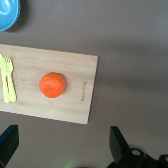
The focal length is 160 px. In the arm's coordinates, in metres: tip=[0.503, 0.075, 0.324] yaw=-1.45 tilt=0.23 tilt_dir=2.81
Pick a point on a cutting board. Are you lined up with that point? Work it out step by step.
Cutting board: pixel (31, 84)
Going straight down, the gripper lands at: (81, 66)
Offset right in the picture ≈ -0.164 m
Offset up in the picture ≈ -0.062 m
Picture right, in the arm's axes = (cos(yaw), sin(yaw)) = (cos(-1.45), sin(-1.45)) = (0.121, -0.993)
Picture up, in the arm's axes = (-sin(yaw), cos(yaw)) = (0.993, 0.121)
Move = offset right × picture right + offset up × picture up = -0.164 × (0.121, -0.993) + (-0.062) × (0.993, 0.121) = (-0.081, 0.155) m
Target = tip + move = (0.503, 0.075) + (-0.081, 0.155) = (0.422, 0.230) m
Length of the move = √((-0.081)² + 0.155²) = 0.175 m
Lined up (within 0.02 m)? 0.175 ≥ 0.02, so no
